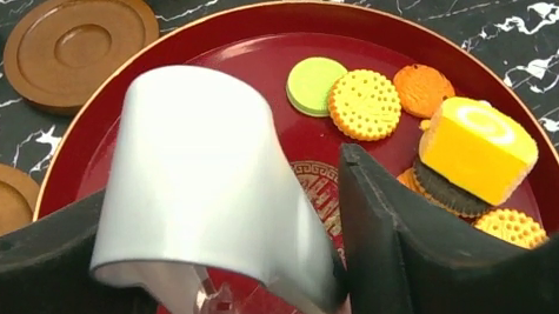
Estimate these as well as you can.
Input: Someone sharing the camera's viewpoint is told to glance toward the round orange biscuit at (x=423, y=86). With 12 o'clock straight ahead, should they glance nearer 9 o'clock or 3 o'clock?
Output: 3 o'clock
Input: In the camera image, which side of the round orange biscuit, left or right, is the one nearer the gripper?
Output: Left
